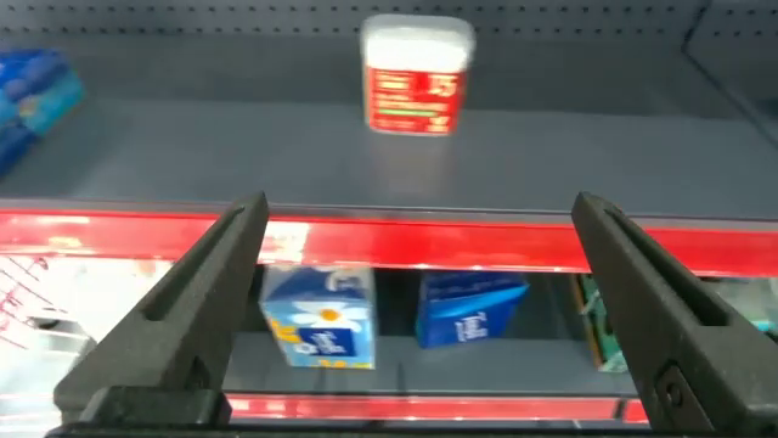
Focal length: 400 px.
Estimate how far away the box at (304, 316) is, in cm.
51.9
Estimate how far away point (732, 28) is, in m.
0.482
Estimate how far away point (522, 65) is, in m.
0.454
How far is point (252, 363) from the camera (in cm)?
64.6
